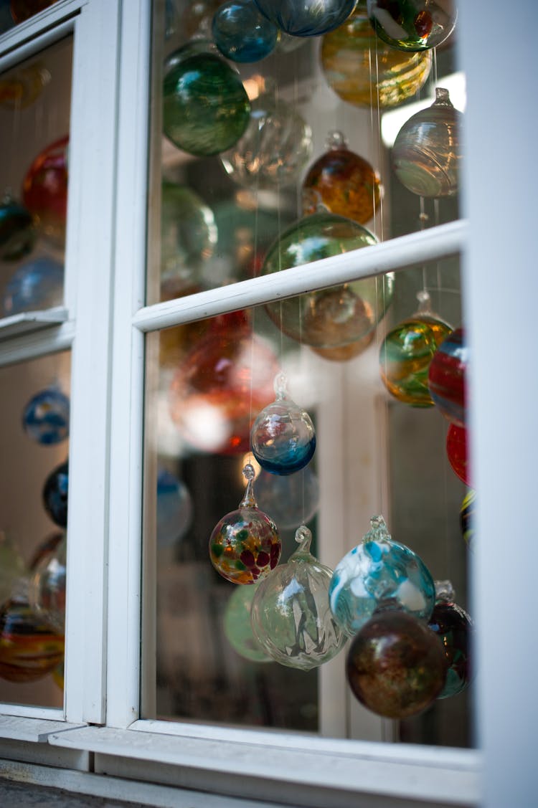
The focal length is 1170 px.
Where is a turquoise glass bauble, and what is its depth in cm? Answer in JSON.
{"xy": [379, 580], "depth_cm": 95.1}
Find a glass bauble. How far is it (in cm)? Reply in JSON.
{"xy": [222, 386], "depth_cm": 129.2}
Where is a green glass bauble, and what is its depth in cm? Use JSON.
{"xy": [203, 102], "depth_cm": 124.1}
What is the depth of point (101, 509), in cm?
109.3
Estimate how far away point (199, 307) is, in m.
1.07
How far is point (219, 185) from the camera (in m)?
1.39
